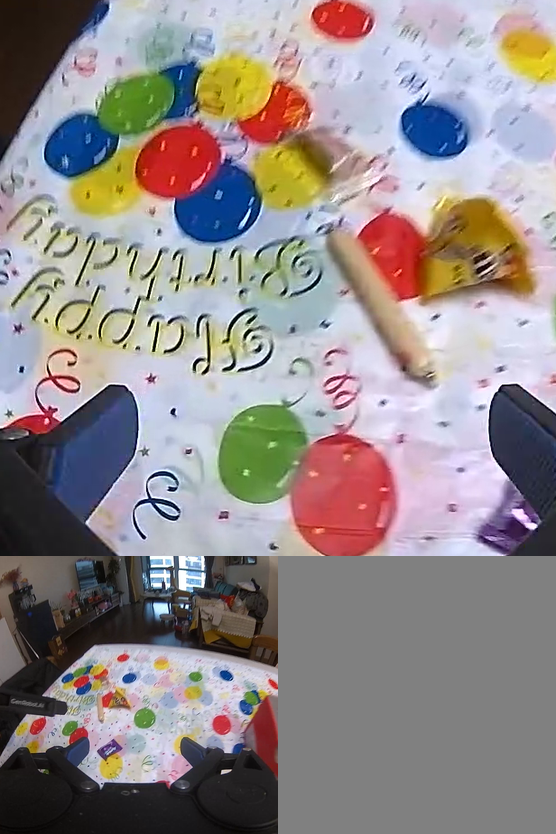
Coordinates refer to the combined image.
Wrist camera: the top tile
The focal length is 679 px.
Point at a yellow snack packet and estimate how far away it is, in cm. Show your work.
Location: (471, 247)
Opposite edges: (425, 249), (523, 242)
Size in pixels = √((523 - 425)² + (249 - 242)²) = 98 px
Real size ≈ 4.5 cm
Depth = focal length · real size / size in pixels = 679 · 4.5 / 98 = 31.2 cm
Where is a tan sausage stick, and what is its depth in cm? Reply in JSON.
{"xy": [383, 308], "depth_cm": 29.9}
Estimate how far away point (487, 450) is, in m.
0.264
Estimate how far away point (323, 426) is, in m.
0.268
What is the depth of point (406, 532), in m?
0.243
